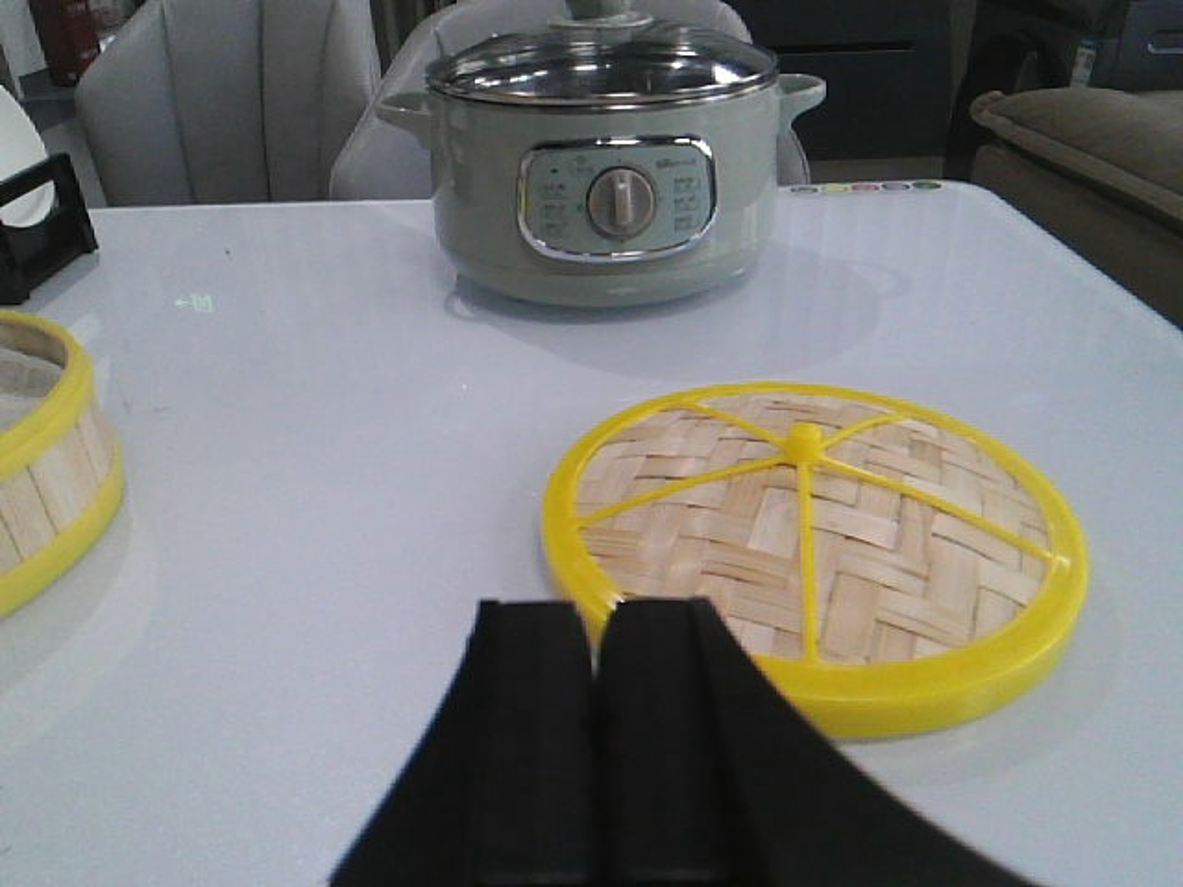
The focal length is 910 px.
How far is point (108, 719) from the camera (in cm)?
32.4
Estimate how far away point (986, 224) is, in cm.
75.7
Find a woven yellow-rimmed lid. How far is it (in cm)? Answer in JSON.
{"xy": [890, 558], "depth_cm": 33.8}
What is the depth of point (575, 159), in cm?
53.9
